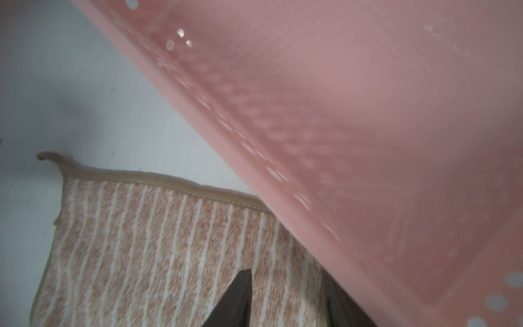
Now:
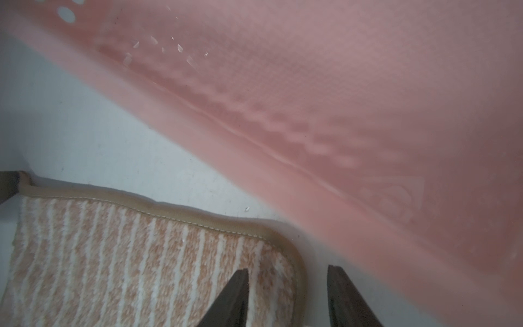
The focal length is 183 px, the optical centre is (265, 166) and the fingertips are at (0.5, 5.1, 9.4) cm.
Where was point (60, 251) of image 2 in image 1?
[106, 229]
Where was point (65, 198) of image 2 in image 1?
[114, 181]
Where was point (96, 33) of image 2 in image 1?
[152, 21]
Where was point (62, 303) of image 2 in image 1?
[108, 275]
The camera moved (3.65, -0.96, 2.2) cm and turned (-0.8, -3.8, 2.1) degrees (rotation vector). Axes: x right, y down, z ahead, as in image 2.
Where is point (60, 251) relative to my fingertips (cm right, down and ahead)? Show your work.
Match in image 1: (106, 229)
Lens distortion: small
Without the rotation = (106, 229) rotated by (0.8, 3.8, -2.1) degrees = (129, 228)
Disparity in x = 129 - 60 = 69 px
Pixels from centre = 129 - 265 = -136 px
Depth = (focal length * move right - pixels from centre * move ahead) / disparity = (183 * 3.65 - (-136) * 2.2) / 69 = (667.95 - (-299.2)) / 69 = 967.15 / 69 = 14.0 cm
Right of the camera ~ -15.8 cm
Down from the camera ~ 6.1 cm
From the fingertips = (right, down, depth) - fingertips = (-15.8, 6.1, 14.0) - (0.5, 5.1, 9.4) = (-16.3, 1.0, 4.6) cm
Would closing now pinch that exact spot? no
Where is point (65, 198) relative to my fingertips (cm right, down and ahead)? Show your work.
Match in image 1: (114, 181)
Lens distortion: small
Without the rotation = (114, 181) rotated by (0.8, 3.8, -2.1) degrees = (134, 183)
Disparity in x = 134 - 65 = 69 px
Pixels from centre = 134 - 265 = -131 px
Depth = (focal length * move right - pixels from centre * move ahead) / disparity = (183 * 3.65 - (-131) * 2.2) / 69 = (667.95 - (-288.2)) / 69 = 956.15 / 69 = 13.9 cm
Right of the camera = (x - centre x) * depth / focal length = (65 - 265) * 13.9 / 183 = -15.2 cm
Down from the camera = (y - centre y) * depth / focal length = (198 - 166) * 13.9 / 183 = 2.4 cm
From the fingertips = (right, down, depth) - fingertips = (-15.2, 2.4, 13.9) - (0.5, 5.1, 9.4) = (-15.7, -2.7, 4.5) cm
Would closing now pinch that exact spot? no
